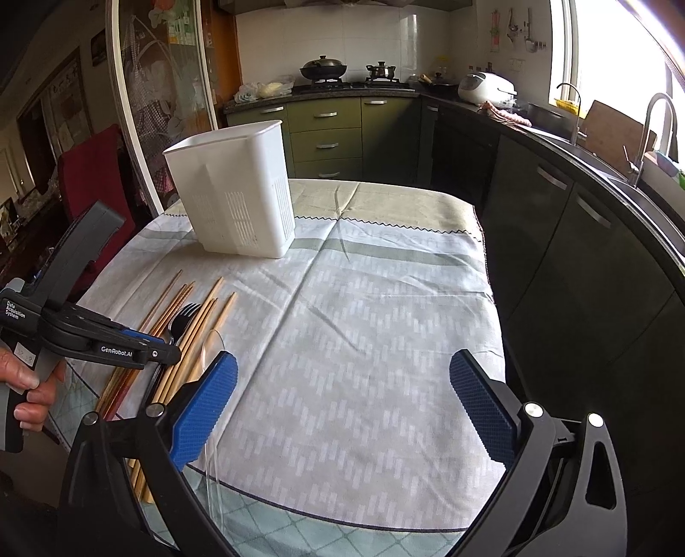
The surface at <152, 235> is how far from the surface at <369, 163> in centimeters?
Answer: approx. 160.4 cm
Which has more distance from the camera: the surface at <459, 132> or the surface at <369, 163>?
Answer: the surface at <369, 163>
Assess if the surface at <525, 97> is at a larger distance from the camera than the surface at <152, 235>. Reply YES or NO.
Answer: YES
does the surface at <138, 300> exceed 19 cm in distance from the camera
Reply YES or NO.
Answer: YES
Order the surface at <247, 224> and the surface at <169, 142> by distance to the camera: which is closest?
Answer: the surface at <247, 224>
